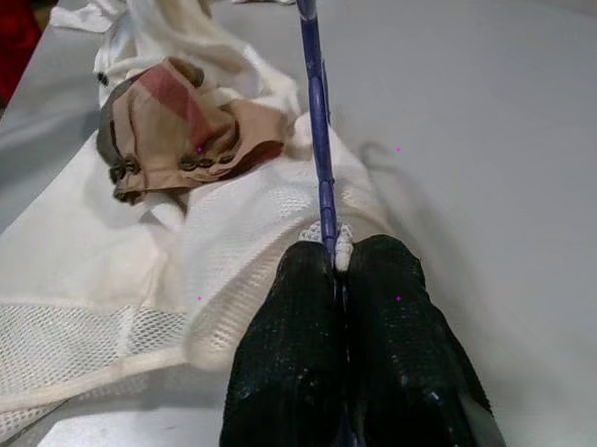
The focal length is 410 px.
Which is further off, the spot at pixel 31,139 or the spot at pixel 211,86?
The spot at pixel 31,139, it's more distant.
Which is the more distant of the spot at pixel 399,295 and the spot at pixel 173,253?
I'd go with the spot at pixel 173,253.
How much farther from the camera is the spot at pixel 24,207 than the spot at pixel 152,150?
About 5.7 cm.
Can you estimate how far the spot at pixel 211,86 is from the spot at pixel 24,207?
Best guess: 17.3 cm.
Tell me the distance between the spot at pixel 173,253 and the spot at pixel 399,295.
The distance is about 19.9 cm.
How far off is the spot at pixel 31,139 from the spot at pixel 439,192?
Best guess: 38.2 cm.
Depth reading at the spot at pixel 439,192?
28.6 cm, roughly.
